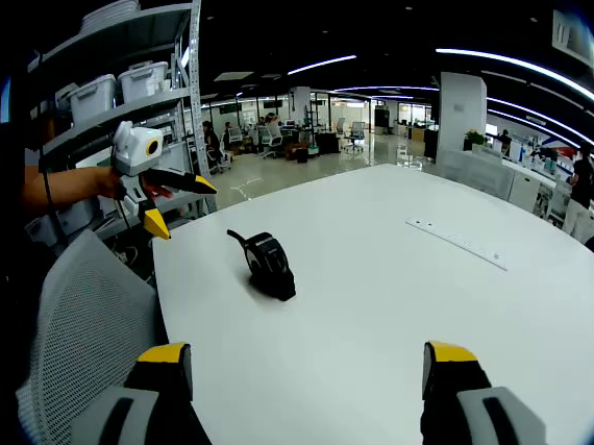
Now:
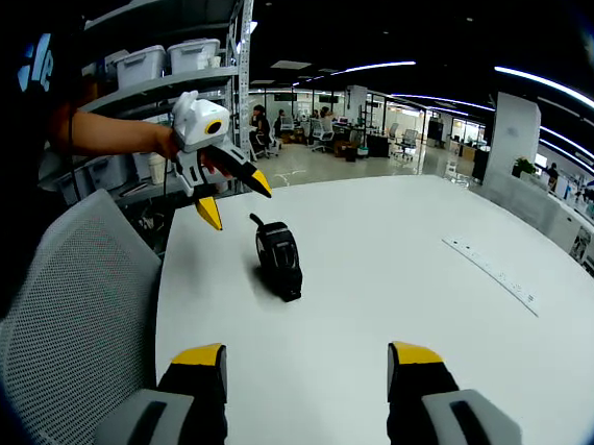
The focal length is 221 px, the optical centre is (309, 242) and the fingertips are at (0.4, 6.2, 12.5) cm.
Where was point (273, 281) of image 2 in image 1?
[267, 286]
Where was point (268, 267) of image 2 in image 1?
[261, 274]
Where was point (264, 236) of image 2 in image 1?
[254, 247]
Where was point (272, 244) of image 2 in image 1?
[264, 253]
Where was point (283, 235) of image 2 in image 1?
[271, 242]
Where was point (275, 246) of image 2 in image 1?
[267, 254]
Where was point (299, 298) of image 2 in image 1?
[294, 296]
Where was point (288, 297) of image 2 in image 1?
[285, 297]
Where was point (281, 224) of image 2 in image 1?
[267, 234]
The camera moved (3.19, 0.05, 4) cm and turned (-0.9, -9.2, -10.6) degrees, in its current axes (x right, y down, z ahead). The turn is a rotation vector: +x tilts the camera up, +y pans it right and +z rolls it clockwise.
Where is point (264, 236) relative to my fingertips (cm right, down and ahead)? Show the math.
In image 1: (254, 247)
Lens distortion: small
With the camera's turn undone = (254, 247) rotated by (0.9, 9.2, 10.6) degrees = (291, 237)
Parallax in x = 291 - 264 = 27 px
Pixels from centre = 291 - 309 = -18 px
Depth = (focal length * move right - pixels from centre * move ahead) / parallax = (221 * 3.19 - (-18) * 4) / 27 = (704.99 - (-72)) / 27 = 776.99 / 27 = 28.8 cm
Right of the camera ~ -6.0 cm
Down from the camera ~ -0.9 cm
Offset = (right, down, depth) - fingertips = (-6.0, -0.9, 28.8) - (0.4, 6.2, 12.5) = (-6.4, -7.1, 16.3) cm
If I closed now, would that point be between the fingertips? no
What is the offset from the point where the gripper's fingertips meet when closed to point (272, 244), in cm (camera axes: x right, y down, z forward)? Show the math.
In image 1: (264, 253)
Lens distortion: small
With the camera's turn undone = (264, 253) rotated by (0.9, 9.2, 10.6) degrees = (299, 244)
Parallax in x = 299 - 272 = 27 px
Pixels from centre = 299 - 309 = -10 px
Depth = (focal length * move right - pixels from centre * move ahead) / parallax = (221 * 3.19 - (-10) * 4) / 27 = (704.99 - (-40)) / 27 = 744.99 / 27 = 27.6 cm
Right of the camera = (x - centre x) * depth / focal length = (272 - 309) * 27.6 / 221 = -4.6 cm
Down from the camera = (y - centre y) * depth / focal length = (244 - 242) * 27.6 / 221 = 0.2 cm
Offset = (right, down, depth) - fingertips = (-4.6, 0.2, 27.6) - (0.4, 6.2, 12.5) = (-5.0, -6.0, 15.1) cm
If I closed now, would that point be between the fingertips? no
